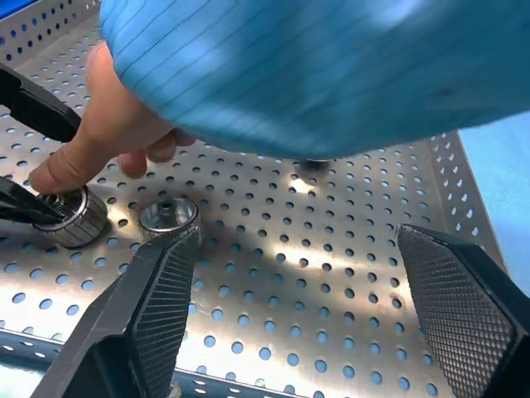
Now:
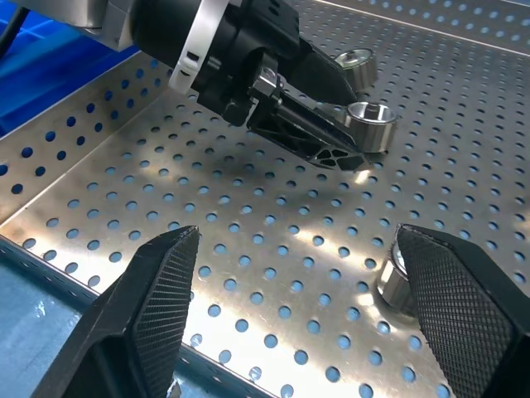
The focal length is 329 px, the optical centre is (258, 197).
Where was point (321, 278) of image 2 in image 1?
[101, 248]
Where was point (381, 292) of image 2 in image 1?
hidden
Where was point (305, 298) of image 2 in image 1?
[84, 267]
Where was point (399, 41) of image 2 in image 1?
hidden
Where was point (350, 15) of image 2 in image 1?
hidden
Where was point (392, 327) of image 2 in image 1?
hidden
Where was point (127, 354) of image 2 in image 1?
on the gripper
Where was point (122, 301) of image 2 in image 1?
on the gripper
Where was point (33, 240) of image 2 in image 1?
out of view
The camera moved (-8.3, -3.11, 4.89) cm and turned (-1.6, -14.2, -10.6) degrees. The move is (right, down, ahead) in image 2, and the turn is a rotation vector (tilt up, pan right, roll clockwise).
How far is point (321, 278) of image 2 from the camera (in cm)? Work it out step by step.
In image 1: (101, 248)
Lens distortion: small
With the camera's turn undone = (101, 248) rotated by (1.6, 14.2, 10.6) degrees = (187, 215)
Disparity in x = 187 - 321 = -134 px
Pixels from centre = 187 - 258 = -71 px
Depth = (focal length × move right - pixels from centre × move ahead) / disparity = (329 × (-8.3) - (-71) × 4.89) / (-134) = (-2730.7 - (-347.19)) / (-134) = -2383.51 / (-134) = 17.8 cm
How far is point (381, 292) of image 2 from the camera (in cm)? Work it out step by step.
In image 1: hidden, so can't triangulate
Depth ≈ 16.4 cm
